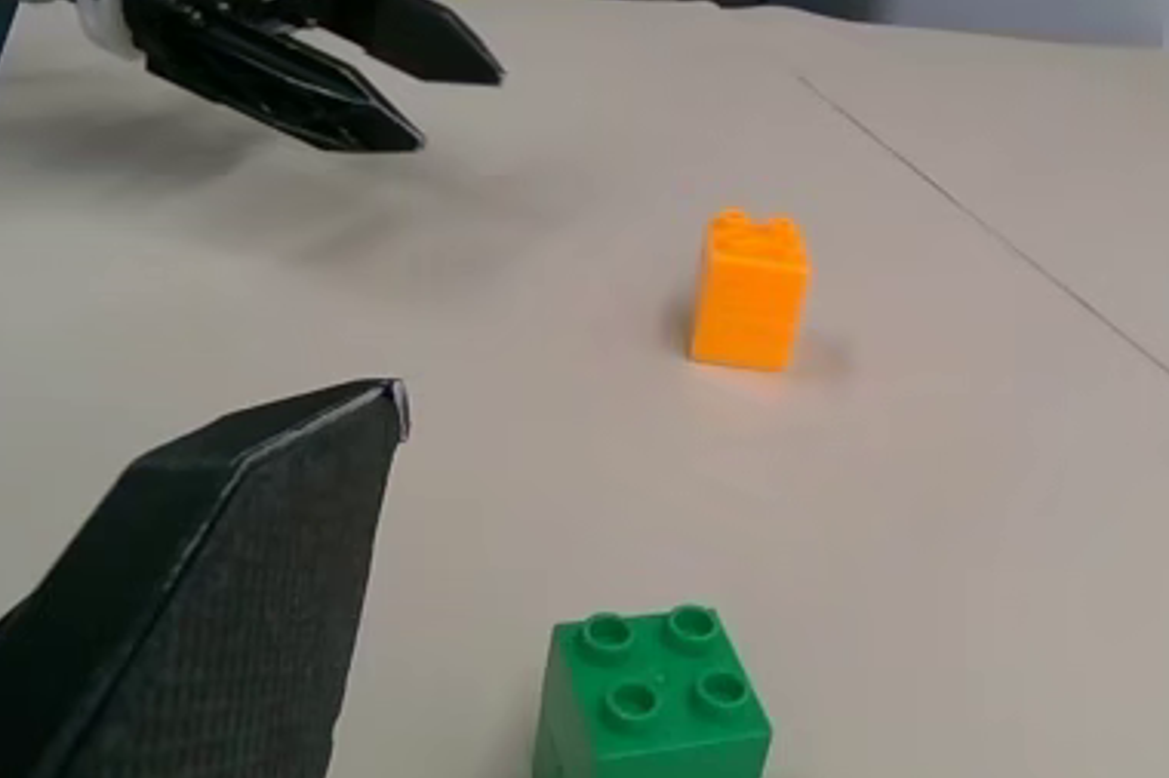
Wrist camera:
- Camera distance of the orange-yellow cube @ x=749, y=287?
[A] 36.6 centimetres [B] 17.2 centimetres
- A
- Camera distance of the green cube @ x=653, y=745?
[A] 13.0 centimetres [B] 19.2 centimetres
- B
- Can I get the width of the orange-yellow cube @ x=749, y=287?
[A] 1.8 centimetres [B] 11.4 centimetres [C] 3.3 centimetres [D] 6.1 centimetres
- C
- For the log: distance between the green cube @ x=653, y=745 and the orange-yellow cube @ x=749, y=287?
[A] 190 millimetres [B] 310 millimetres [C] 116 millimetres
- A
